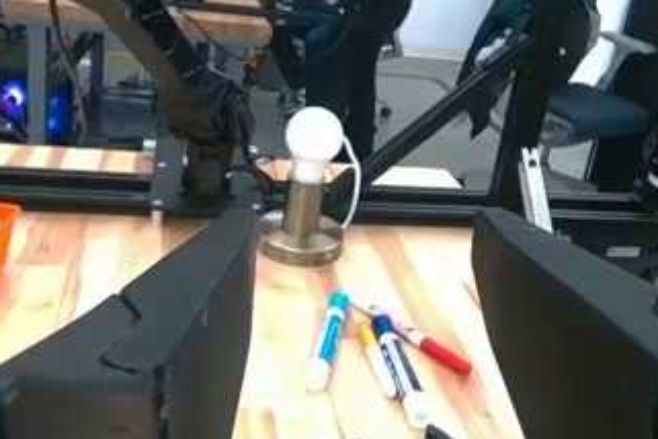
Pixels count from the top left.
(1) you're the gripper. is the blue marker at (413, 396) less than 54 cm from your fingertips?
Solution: yes
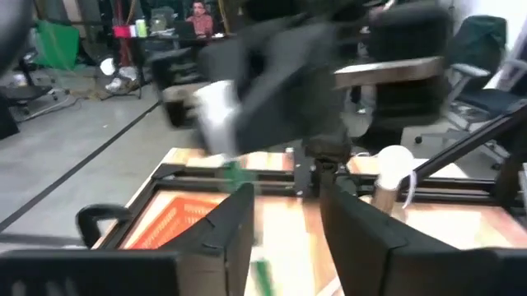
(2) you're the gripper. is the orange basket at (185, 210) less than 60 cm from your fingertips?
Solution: yes
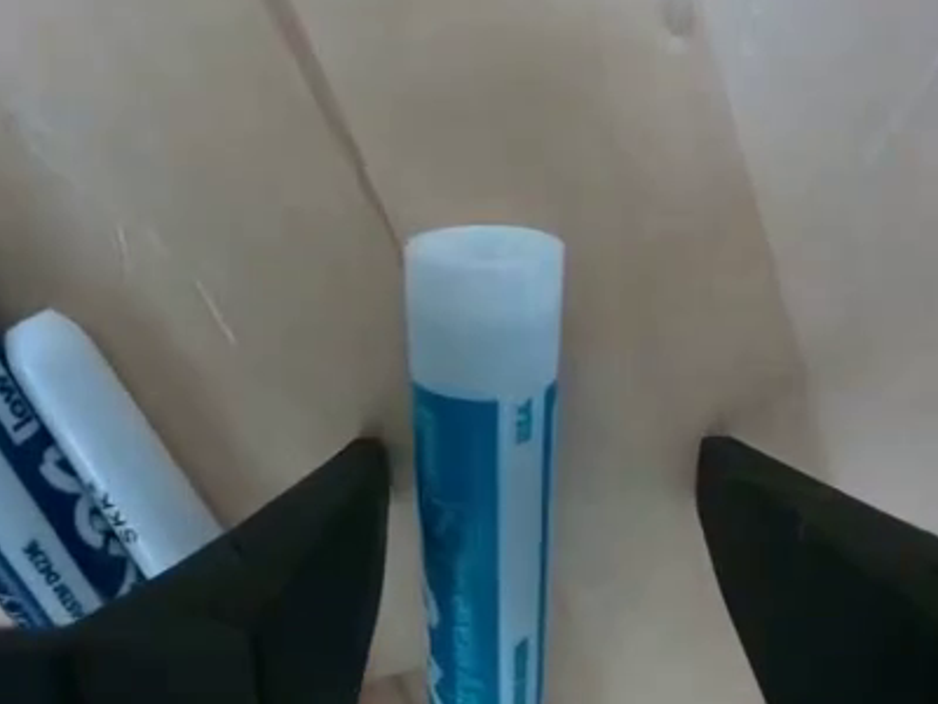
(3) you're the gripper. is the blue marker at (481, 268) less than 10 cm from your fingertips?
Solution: yes
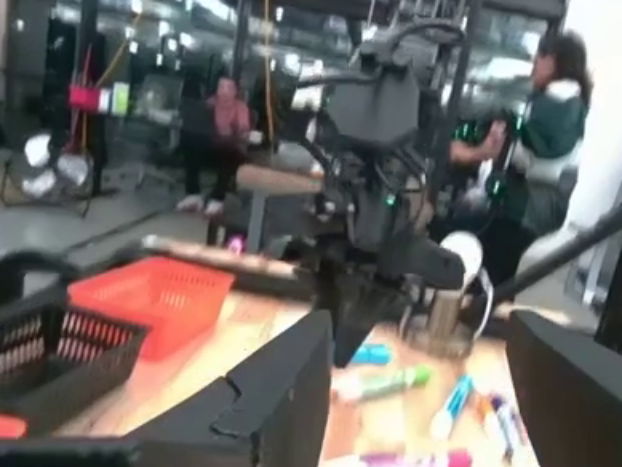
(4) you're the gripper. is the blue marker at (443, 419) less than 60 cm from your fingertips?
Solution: yes
